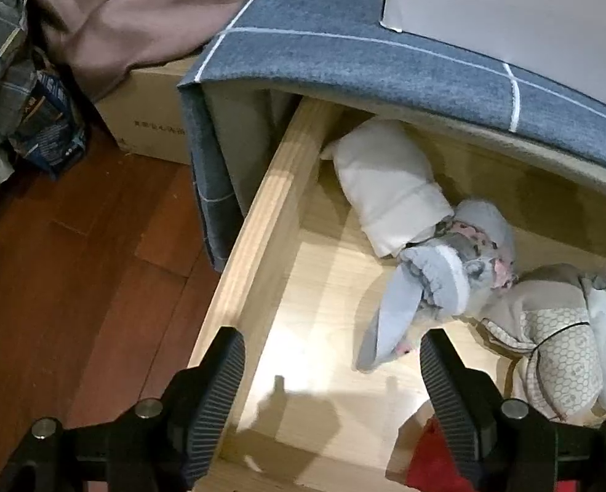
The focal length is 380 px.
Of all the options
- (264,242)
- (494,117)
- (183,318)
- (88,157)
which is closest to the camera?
(494,117)

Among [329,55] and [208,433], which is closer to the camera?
[208,433]

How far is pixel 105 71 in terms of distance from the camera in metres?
0.454

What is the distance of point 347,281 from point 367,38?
153mm

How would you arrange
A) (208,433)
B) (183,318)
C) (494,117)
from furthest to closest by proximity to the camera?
(183,318)
(494,117)
(208,433)

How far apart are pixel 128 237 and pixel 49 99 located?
0.982 feet

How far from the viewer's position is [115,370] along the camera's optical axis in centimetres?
52.5

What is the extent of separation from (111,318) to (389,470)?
0.512m

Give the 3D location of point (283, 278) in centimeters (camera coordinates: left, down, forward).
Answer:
(1.3, 2.0, 23.9)

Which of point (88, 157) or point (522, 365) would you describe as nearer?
point (522, 365)

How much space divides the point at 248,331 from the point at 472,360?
14.6 cm

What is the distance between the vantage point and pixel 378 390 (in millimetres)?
219

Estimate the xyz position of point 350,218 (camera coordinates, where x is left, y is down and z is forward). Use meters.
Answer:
(-0.033, -0.019, 0.261)

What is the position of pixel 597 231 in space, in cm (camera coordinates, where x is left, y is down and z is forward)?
(-25.4, -1.0, 25.4)

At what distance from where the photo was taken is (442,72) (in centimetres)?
12.7

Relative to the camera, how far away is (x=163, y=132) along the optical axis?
1.874 feet

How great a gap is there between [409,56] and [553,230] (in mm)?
212

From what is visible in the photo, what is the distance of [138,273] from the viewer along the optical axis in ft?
1.920

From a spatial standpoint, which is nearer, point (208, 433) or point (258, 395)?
point (208, 433)

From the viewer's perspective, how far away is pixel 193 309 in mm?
562

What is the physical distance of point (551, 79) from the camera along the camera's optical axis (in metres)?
0.134

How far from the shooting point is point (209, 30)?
43.5 cm

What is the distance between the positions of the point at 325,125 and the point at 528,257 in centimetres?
17.9
